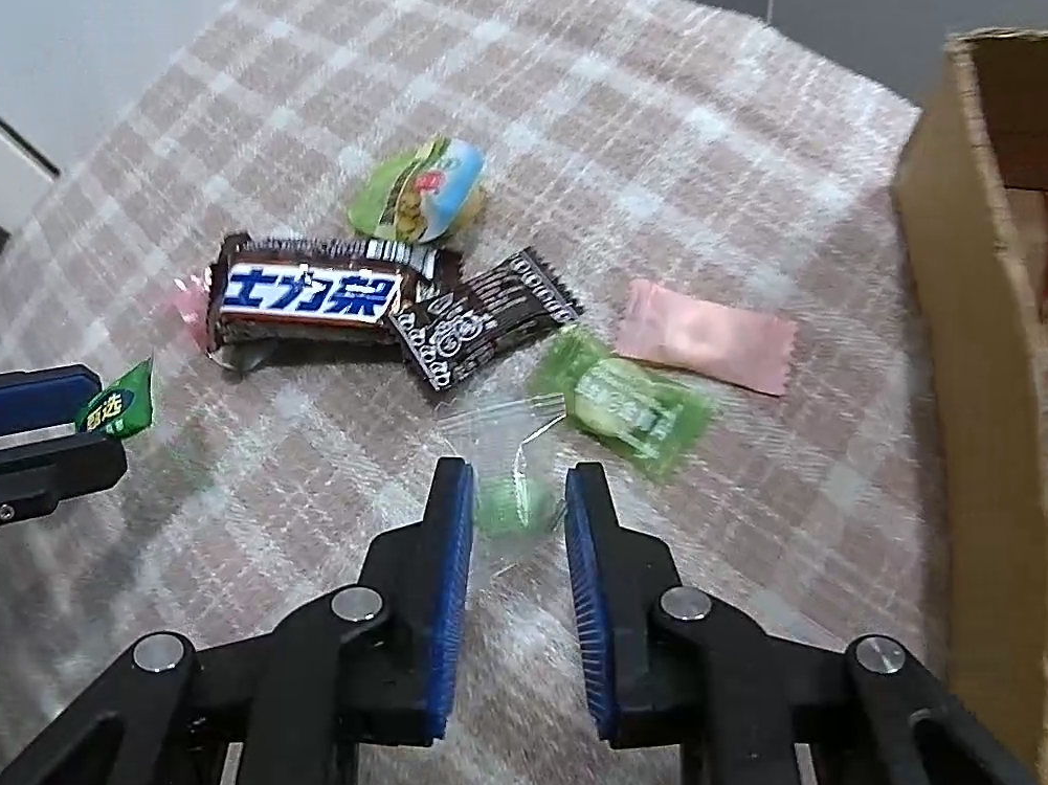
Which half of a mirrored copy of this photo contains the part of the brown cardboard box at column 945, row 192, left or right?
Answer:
left
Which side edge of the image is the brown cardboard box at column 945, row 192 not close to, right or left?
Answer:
left
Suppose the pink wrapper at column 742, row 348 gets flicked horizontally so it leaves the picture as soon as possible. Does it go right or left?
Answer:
right
